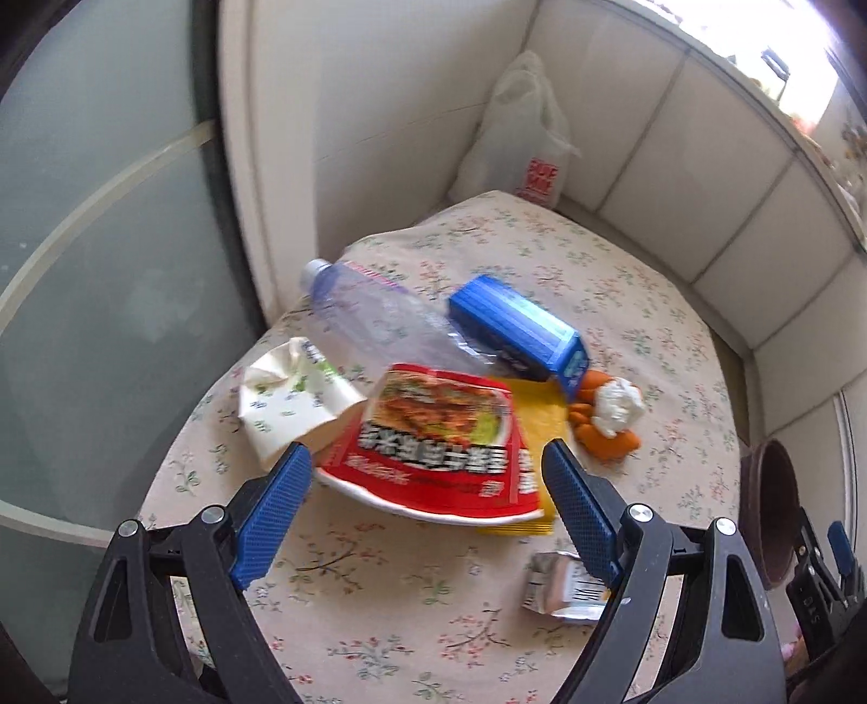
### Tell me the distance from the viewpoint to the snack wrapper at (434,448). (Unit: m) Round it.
Looks like 0.18 metres.

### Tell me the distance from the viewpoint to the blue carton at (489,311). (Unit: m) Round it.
Looks like 0.28 metres.

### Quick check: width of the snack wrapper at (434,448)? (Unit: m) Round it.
It measures about 0.12 metres.

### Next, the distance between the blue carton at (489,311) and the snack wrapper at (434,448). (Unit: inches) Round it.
I'd say 6 inches.

